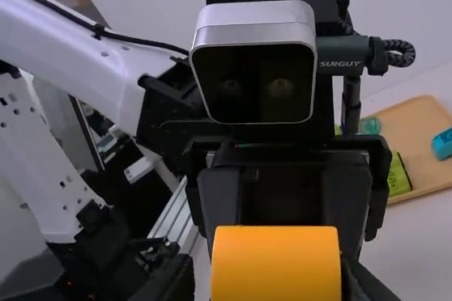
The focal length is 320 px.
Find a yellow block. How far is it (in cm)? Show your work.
Pixel: (276, 289)
Endpoints: (211, 285), (340, 285)
Size in the image = 340 - 211 = 129 px
True size ~ 3.3 cm
Distance from the camera = focal length * true size / size in the image = 320 * 3.3 / 129 = 8.2 cm
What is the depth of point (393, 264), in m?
0.357
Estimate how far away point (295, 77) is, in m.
0.113
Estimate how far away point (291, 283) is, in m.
0.080
